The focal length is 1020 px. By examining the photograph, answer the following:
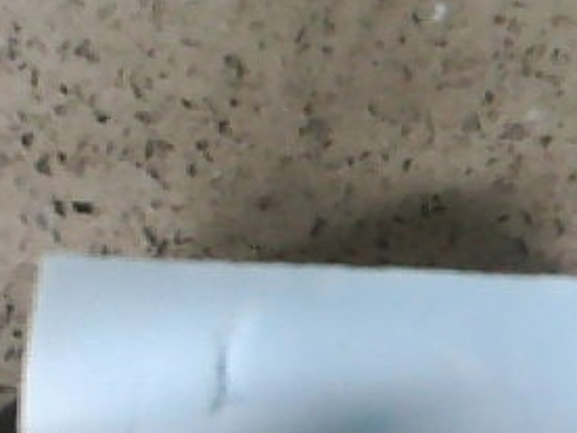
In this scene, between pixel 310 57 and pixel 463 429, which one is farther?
pixel 310 57

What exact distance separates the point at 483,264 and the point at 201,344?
7.2cm

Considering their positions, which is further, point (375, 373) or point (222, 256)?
point (222, 256)

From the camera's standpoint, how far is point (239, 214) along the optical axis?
0.152 metres

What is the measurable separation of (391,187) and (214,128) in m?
0.028

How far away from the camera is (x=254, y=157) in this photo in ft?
0.503

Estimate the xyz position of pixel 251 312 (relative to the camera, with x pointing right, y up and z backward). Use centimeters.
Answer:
(-0.3, -0.8, -8.9)

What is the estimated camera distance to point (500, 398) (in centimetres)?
8.7

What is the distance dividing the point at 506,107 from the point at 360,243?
0.031 meters

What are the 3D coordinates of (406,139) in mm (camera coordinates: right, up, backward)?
(18, 12, -153)

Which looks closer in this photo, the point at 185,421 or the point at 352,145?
the point at 185,421

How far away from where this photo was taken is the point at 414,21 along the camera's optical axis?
15.5 cm

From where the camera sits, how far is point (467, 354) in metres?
0.087

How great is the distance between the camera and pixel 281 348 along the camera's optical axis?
0.088 metres

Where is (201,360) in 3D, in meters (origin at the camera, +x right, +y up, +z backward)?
(-0.007, -0.012, -0.089)

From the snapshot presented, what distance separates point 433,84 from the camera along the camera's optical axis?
0.505 ft

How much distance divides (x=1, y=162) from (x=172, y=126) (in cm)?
2.5

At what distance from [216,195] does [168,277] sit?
0.064 m

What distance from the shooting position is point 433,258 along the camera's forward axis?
0.151 metres

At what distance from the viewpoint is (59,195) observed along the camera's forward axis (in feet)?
0.504

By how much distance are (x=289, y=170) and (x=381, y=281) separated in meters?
0.067
